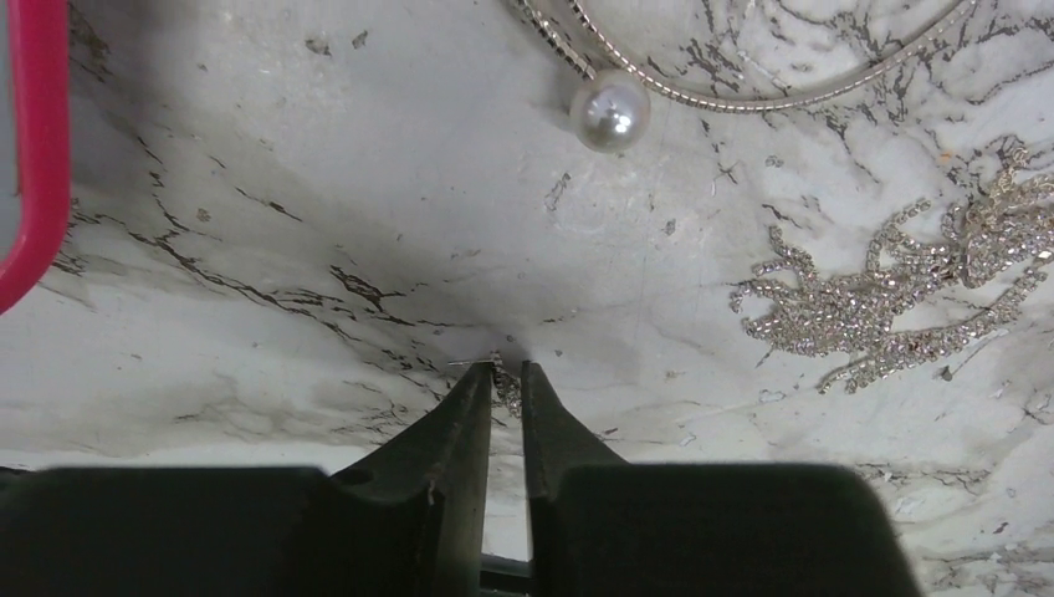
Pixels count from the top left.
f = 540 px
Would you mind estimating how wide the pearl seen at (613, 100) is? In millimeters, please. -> Approximately 15 millimeters
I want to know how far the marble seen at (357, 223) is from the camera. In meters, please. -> Approximately 0.119 meters
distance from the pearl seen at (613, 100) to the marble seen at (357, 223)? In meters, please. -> Approximately 0.061 meters
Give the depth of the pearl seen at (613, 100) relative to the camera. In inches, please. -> Approximately 3.9 inches
